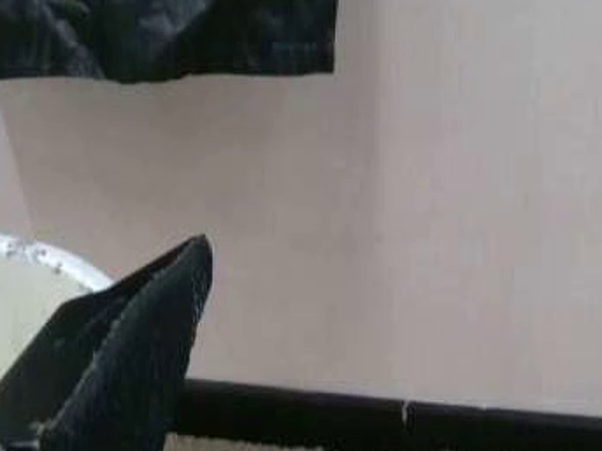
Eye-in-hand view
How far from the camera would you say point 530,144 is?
42.3 centimetres.
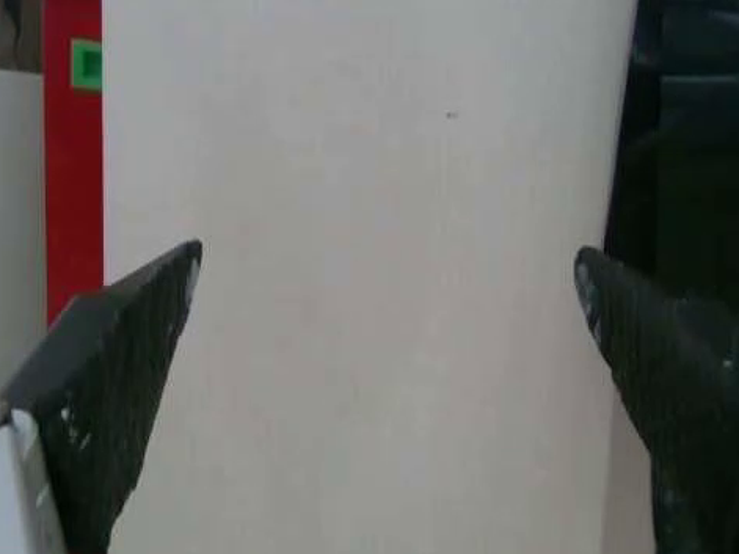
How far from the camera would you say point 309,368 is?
40.7 centimetres.
